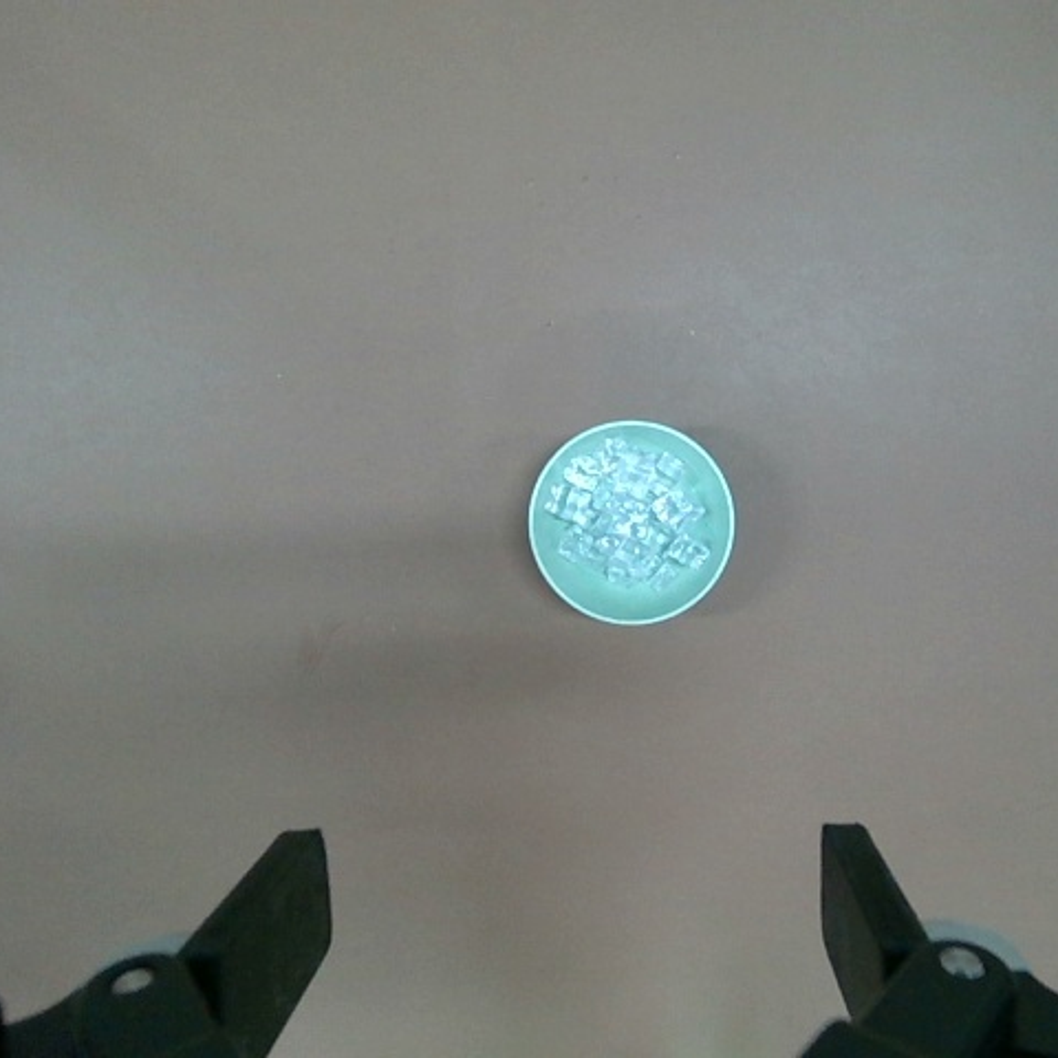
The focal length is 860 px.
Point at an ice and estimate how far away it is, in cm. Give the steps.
Position in the image: (631, 519)
Opposite edges: (596, 451), (659, 590)
Size in pixels = √((659 - 596)² + (590 - 451)²) = 153 px
Actual size ≈ 10.4 cm
Distance from the camera = focal length · actual size / size in pixels = 860 · 10.4 / 153 = 58.5 cm
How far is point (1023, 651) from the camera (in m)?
0.613
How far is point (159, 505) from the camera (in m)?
0.622
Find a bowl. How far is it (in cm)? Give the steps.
Position in the image: (549, 554)
Opposite edges: (527, 523), (735, 523)
Size in pixels = 735 - 527 = 208 px
Actual size ≈ 13.8 cm
Distance from the camera = focal length · actual size / size in pixels = 860 · 13.8 / 208 = 57.1 cm
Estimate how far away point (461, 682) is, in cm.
63.2
